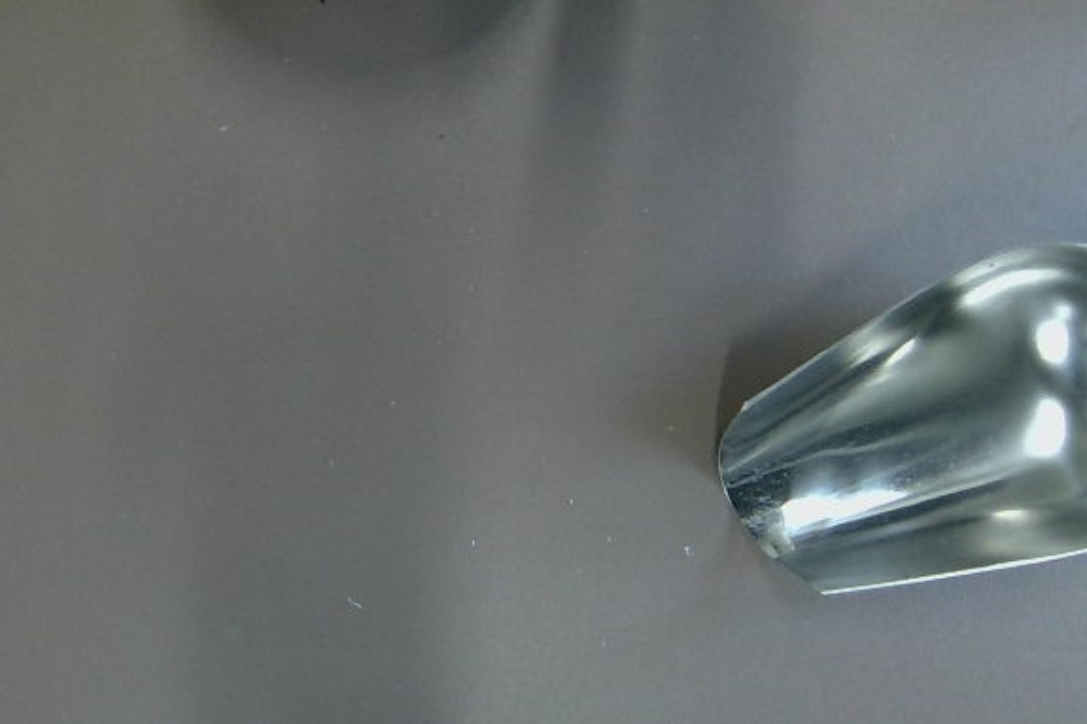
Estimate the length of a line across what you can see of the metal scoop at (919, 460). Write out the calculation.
Real size ≈ 8.9 cm
Edge pixels: (894, 306), (938, 577)
Apparent size = √((938 - 894)² + (577 - 306)²) = 275 px
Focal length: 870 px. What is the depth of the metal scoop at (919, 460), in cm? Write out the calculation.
Depth = focal length × real size / apparent size = 870 × 8.9 / 275 = 28.2 cm
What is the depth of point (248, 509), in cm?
31.0
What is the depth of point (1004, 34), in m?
0.309
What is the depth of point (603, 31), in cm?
31.1
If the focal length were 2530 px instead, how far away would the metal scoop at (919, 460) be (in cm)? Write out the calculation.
Depth = focal length × real size / apparent size = 2530 × 8.9 / 275 = 81.9 cm
